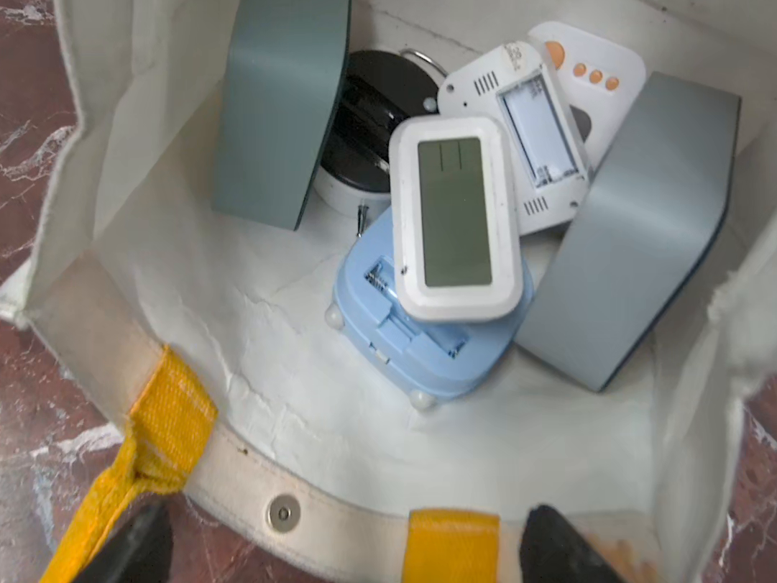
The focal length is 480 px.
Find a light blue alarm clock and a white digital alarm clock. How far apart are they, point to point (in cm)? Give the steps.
Light blue alarm clock: pixel (437, 361), depth: about 22.5 cm
White digital alarm clock: pixel (456, 241), depth: about 21.2 cm
Difference in the image plane: about 5.2 cm
Depth difference = 22.5 - 21.2 = 1.3 cm
Distance = sqrt(difference in the image plane^2 + depth difference^2) = sqrt(5.2^2 + 1.3^2) = 5.4 cm
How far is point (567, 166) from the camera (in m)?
0.246
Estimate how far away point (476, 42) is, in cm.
28.2
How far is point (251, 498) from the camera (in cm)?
21.4
